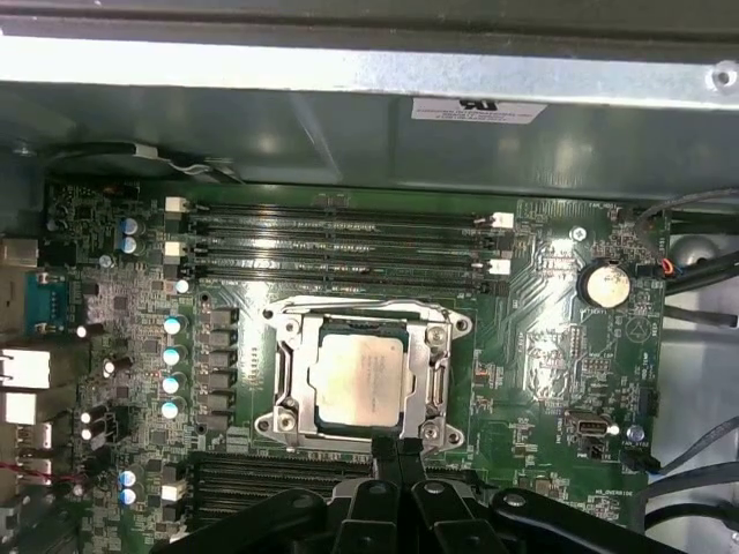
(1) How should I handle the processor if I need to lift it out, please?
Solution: Please hold it gently by its edges and avoid touching the contacts underneath.
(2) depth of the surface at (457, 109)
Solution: About 4.3 in
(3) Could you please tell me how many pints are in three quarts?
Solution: Six pints
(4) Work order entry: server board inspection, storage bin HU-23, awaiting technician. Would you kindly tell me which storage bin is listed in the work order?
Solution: The storage bin listed is HU-23.
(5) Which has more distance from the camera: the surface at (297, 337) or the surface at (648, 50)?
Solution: The surface at (297, 337)
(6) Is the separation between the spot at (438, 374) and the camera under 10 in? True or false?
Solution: True
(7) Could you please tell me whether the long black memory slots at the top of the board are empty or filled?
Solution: They look empty
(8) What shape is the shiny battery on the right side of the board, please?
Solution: Round, like a coin
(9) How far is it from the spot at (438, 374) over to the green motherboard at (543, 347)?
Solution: About 2.1 in
